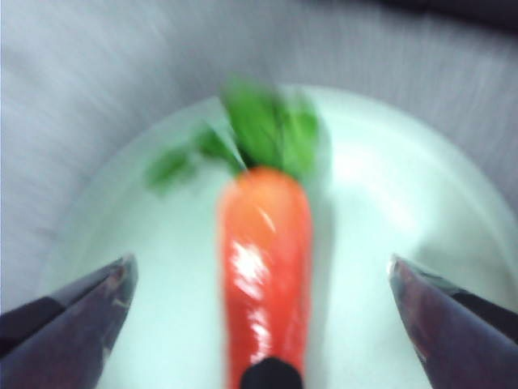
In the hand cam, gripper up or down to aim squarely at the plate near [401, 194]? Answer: Up
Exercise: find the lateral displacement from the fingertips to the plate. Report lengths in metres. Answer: Right by 0.064 metres
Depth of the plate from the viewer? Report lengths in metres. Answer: 0.171 metres
